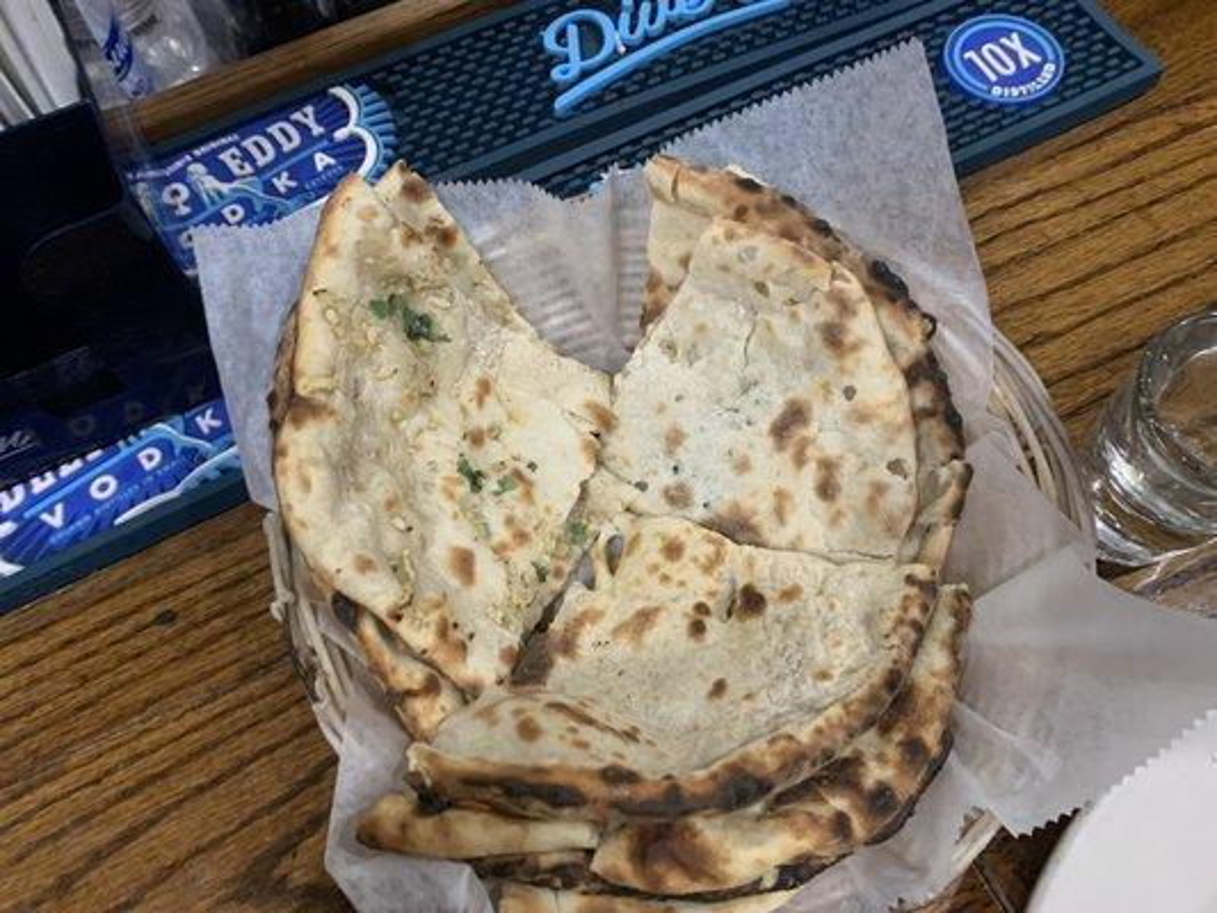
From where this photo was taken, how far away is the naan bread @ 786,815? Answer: The camera sees the naan bread @ 786,815 at a depth of 556 mm.
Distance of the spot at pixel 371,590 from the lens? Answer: Measured from the camera, the spot at pixel 371,590 is 589 mm away.
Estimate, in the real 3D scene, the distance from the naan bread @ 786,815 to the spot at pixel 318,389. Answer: Taking depth into account, the naan bread @ 786,815 and the spot at pixel 318,389 are 192 mm apart.
